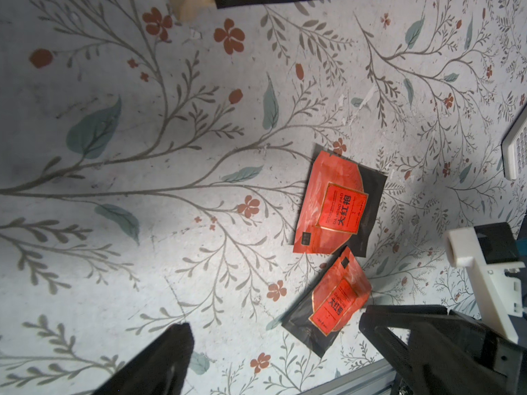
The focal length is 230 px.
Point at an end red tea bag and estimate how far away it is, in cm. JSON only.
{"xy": [322, 313], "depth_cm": 21.8}
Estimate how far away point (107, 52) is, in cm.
10.7
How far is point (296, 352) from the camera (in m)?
0.221
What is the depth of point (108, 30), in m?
0.106
